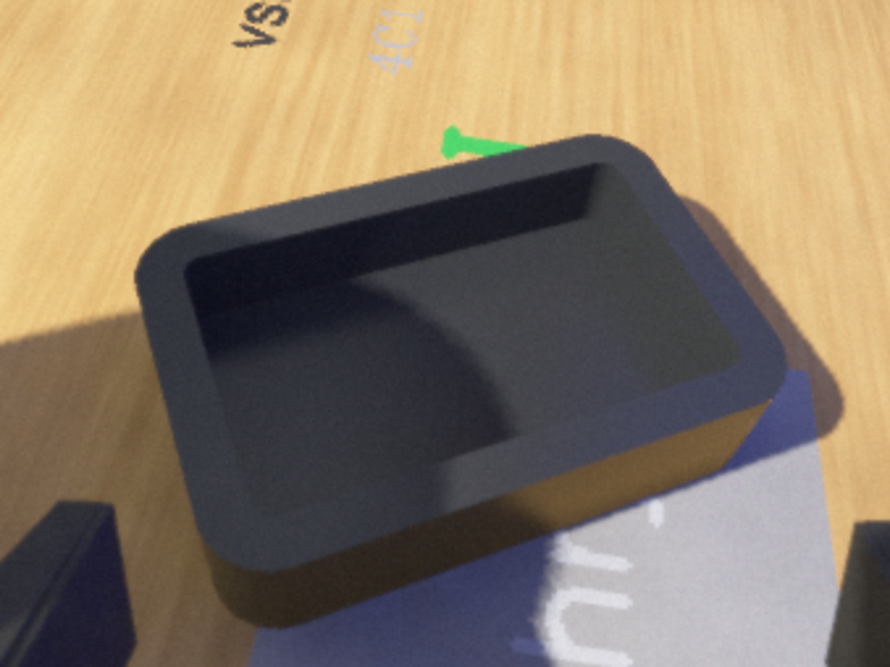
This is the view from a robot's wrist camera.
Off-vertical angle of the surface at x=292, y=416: 90°
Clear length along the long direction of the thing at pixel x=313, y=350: 7 cm
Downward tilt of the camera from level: 55°
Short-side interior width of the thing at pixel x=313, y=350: 4 cm
